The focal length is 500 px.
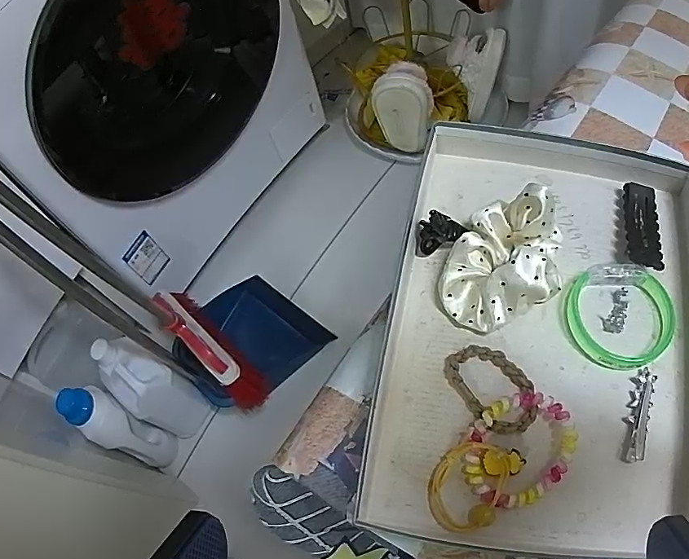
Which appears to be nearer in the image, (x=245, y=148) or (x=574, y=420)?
(x=574, y=420)

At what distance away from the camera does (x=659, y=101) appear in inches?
15.89

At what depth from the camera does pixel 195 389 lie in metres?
0.876

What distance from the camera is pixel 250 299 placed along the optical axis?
3.376 feet

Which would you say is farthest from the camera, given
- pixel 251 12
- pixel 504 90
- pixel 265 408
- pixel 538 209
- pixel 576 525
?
pixel 504 90

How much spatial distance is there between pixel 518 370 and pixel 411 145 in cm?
87.9

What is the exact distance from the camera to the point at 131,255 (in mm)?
880

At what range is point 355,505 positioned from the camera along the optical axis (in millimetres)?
255

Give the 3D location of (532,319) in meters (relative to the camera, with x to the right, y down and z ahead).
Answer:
(0.124, 0.025, 0.317)

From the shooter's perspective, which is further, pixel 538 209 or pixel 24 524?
pixel 24 524

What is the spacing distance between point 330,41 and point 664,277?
1.296 metres

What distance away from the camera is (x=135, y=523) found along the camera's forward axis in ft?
2.330

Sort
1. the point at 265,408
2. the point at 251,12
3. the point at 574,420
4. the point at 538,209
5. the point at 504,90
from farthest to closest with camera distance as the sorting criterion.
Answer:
the point at 504,90 → the point at 265,408 → the point at 251,12 → the point at 538,209 → the point at 574,420

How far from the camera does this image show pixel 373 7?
1230 millimetres

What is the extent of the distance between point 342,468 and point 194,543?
0.225m

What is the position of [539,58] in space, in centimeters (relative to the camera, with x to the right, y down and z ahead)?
(39.7, -50.5, 97.6)

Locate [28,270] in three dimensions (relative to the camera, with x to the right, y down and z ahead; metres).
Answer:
(-0.520, -0.039, 0.709)

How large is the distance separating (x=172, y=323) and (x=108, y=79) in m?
0.400

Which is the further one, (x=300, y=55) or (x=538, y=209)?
(x=300, y=55)

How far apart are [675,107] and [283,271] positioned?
0.818 meters

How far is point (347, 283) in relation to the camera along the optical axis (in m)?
1.030

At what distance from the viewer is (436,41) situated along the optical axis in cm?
114.7

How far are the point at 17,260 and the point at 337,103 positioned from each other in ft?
2.898
